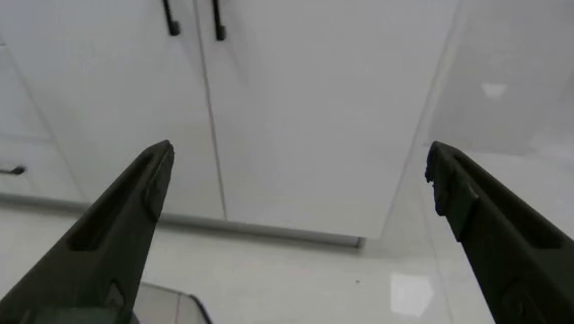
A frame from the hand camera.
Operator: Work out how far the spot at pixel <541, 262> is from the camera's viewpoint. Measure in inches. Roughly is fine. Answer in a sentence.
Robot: The distance between the lens and the spot at pixel <541, 262> is 3 in.
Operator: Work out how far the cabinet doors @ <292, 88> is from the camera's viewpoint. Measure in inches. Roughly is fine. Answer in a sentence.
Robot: The distance between the lens and the cabinet doors @ <292, 88> is 22 in.
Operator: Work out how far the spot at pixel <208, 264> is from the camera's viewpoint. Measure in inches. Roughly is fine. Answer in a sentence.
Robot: The distance between the lens and the spot at pixel <208, 264> is 33 in.
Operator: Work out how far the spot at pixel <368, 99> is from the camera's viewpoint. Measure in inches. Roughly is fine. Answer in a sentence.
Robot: The distance between the lens and the spot at pixel <368, 99> is 22 in.
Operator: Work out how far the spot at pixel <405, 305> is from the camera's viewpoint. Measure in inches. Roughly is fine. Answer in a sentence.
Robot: The distance between the lens and the spot at pixel <405, 305> is 30 in.
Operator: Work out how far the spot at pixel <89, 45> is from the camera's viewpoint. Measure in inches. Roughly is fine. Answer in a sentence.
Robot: The distance between the lens and the spot at pixel <89, 45> is 22 in.
